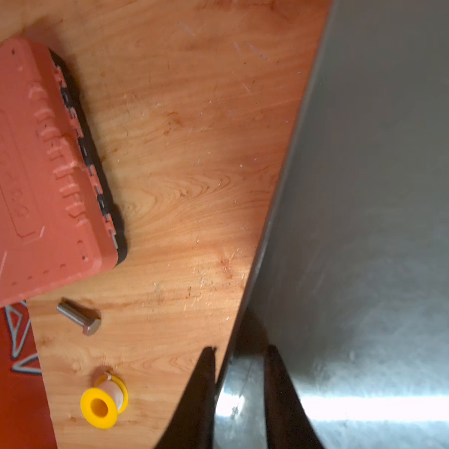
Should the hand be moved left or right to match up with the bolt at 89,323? left
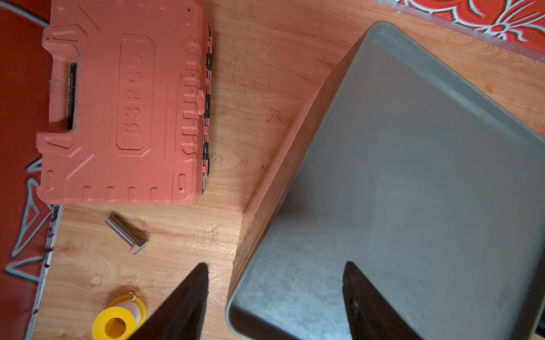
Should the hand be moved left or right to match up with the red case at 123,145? left
